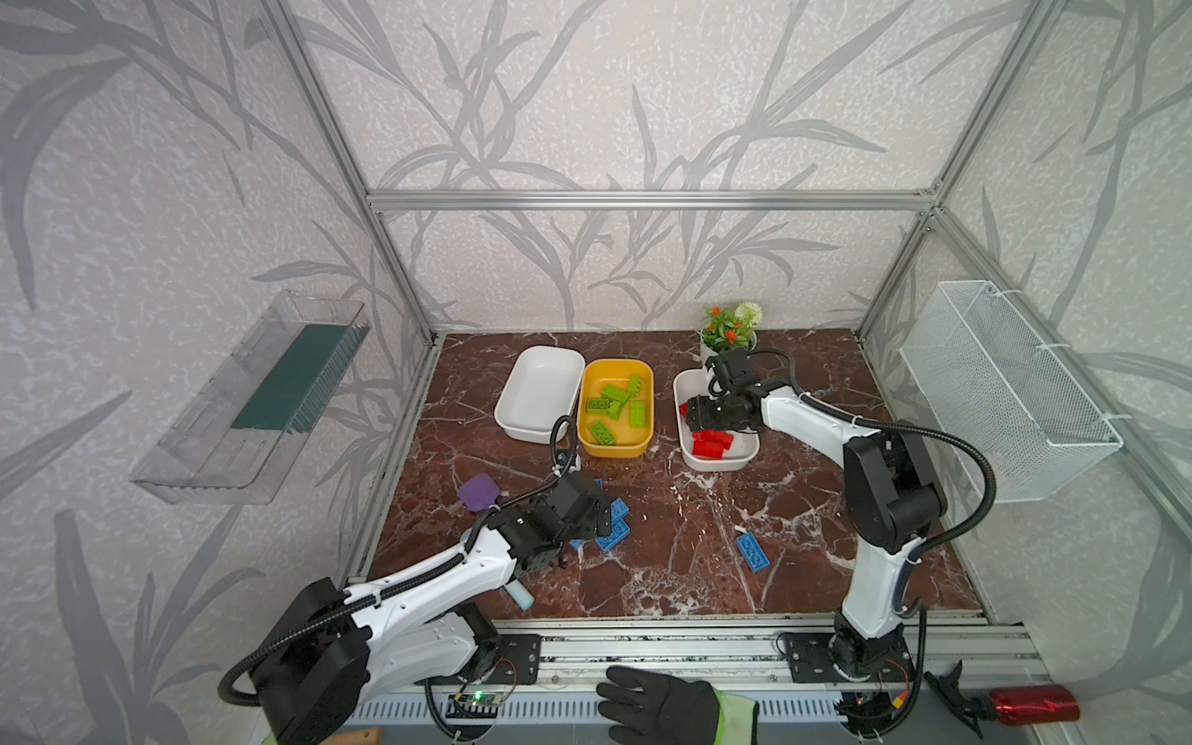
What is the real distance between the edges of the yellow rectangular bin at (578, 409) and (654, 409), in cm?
17.4
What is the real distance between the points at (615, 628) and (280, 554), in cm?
57.1
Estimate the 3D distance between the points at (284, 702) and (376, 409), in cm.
71.1
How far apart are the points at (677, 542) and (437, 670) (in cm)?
45.1
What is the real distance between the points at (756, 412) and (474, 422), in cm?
65.5
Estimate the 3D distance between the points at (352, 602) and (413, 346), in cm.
88.4
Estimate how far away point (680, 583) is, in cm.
82.9
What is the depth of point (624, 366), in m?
1.080
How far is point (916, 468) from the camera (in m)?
0.526
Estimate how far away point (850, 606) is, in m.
0.651
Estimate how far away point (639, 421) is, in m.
1.032
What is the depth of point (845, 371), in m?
1.155
